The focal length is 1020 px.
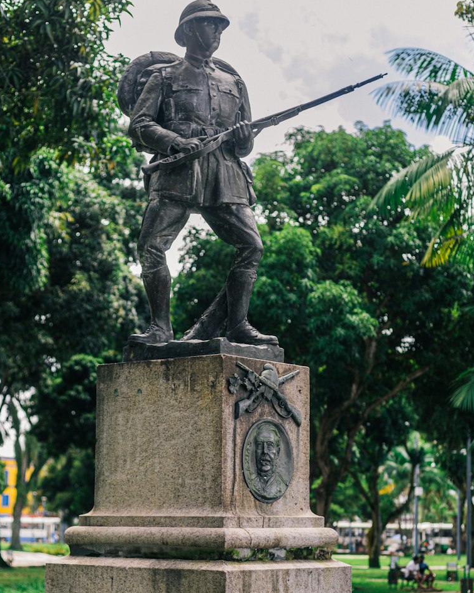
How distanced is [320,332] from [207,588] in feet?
54.9

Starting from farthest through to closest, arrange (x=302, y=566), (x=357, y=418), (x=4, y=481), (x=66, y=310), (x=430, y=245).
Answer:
(x=4, y=481)
(x=357, y=418)
(x=66, y=310)
(x=430, y=245)
(x=302, y=566)

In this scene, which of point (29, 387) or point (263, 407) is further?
point (29, 387)

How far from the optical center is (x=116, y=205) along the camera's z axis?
23021mm

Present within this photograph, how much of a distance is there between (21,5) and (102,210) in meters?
11.3

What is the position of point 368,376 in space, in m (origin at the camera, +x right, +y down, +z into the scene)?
(3.00, 1.82, 23.21)

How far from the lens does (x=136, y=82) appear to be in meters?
6.26

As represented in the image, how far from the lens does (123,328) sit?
25.4m

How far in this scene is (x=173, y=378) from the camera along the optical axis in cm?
547

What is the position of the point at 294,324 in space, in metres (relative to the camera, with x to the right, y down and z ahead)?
(1.22, 0.59, 21.74)

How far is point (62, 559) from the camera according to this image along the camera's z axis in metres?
5.65

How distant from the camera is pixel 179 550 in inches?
202

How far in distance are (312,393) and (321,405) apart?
0.89 metres

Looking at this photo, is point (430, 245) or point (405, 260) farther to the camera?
point (405, 260)

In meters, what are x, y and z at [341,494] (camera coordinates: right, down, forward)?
(5.85, 11.06, 56.80)

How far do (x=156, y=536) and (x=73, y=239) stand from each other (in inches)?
704

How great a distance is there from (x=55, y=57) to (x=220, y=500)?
822cm

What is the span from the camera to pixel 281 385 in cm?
565

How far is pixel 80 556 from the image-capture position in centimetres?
559

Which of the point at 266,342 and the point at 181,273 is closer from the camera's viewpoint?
the point at 266,342

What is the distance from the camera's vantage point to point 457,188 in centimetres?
1606

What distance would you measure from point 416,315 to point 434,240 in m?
5.08

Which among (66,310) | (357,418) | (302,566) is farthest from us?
(357,418)
